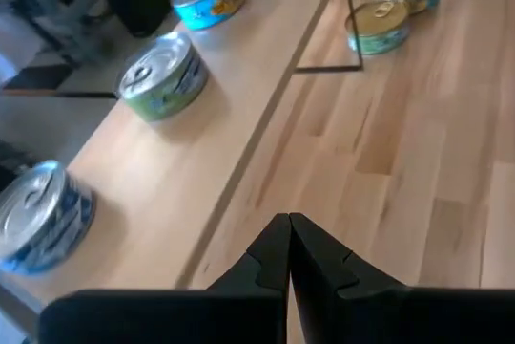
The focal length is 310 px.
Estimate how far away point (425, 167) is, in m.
0.315
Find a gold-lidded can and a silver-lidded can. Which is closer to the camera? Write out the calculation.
Gold-lidded can: at (381, 17), depth ≈ 42.6 cm
Silver-lidded can: at (162, 77), depth ≈ 26.2 cm
Depths: 26.2 < 42.6
Answer: silver-lidded can
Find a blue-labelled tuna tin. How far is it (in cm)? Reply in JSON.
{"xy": [35, 223], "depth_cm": 21.8}
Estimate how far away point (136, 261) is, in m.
0.204
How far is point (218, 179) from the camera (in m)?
0.217
